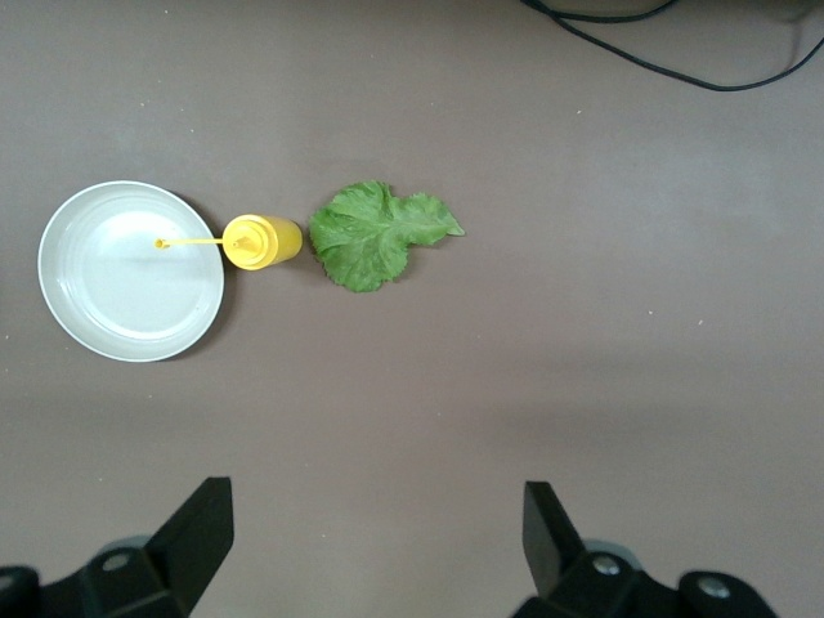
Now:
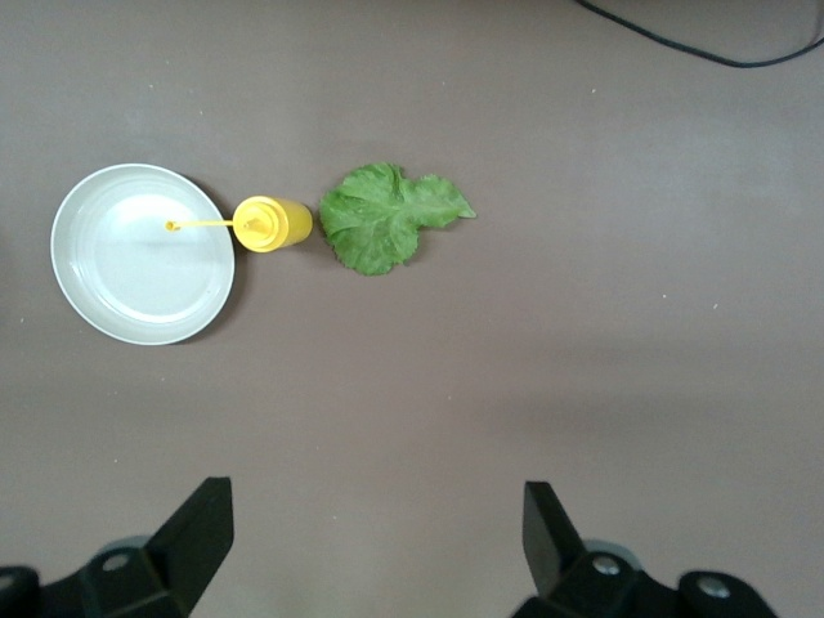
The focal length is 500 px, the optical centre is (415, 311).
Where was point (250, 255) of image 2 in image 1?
[239, 272]
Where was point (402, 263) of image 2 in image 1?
[391, 280]
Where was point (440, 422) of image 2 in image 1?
[430, 439]
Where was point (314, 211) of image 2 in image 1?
[304, 229]
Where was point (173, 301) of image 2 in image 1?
[161, 318]
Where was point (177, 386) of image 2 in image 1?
[164, 403]
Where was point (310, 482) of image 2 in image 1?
[299, 499]
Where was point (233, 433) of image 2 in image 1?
[221, 450]
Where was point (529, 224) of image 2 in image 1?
[517, 242]
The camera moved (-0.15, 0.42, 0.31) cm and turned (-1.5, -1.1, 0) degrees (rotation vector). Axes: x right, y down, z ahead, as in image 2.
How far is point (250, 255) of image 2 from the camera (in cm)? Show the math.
Match in image 1: (239, 272)
Lens distortion: small
Corrected for the turn = (239, 272) rotated by (1.5, 1.1, 0) degrees = (249, 259)
Shift in y = 259 - 255 = 4 px, too small to triangulate
Depth by eye: about 57.0 cm
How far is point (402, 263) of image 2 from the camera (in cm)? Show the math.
Match in image 1: (391, 280)
Lens distortion: small
Corrected for the turn = (391, 280) rotated by (1.5, 1.1, 0) degrees = (401, 267)
Shift in y = 267 - 263 = 4 px, too small to triangulate
Depth by eye: about 57.6 cm
